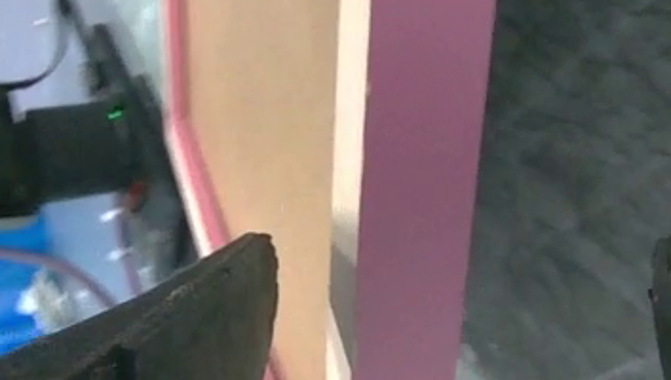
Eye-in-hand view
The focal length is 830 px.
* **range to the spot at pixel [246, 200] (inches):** 12.7
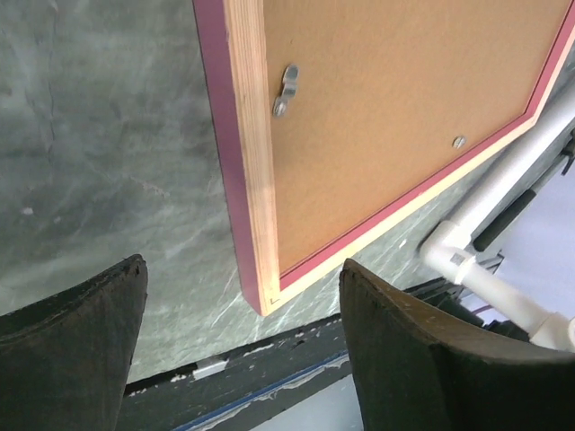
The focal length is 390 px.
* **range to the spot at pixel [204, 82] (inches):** 5.9
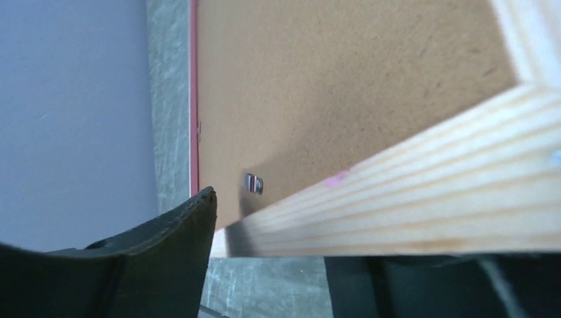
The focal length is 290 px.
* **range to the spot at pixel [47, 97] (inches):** 19.5
